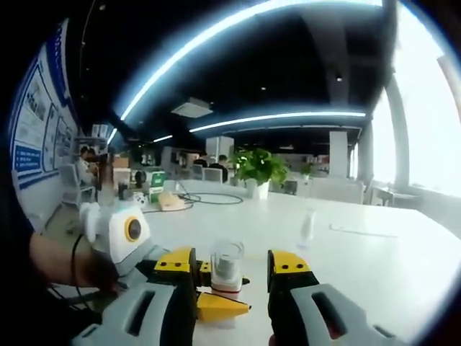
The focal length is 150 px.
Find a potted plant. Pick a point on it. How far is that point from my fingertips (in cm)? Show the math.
Where the fingertips would meet: at (250, 240), depth ≈ 12.8 cm
Potted plant: at (261, 169), depth ≈ 87.0 cm
Forward = object depth - fingertip depth = 87.0 - 12.8 = 74.2 cm
Right of the fingertips ≈ 12.3 cm
Down from the fingertips ≈ -10.5 cm
Total distance = √(forward² + right² + down²) = √(74.2² + 12.3² + (-10.5)²) = 75.9 cm
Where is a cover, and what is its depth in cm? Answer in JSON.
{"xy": [225, 262], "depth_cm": 11.5}
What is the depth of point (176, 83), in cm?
264.1
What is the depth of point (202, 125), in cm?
480.2
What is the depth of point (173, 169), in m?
5.323
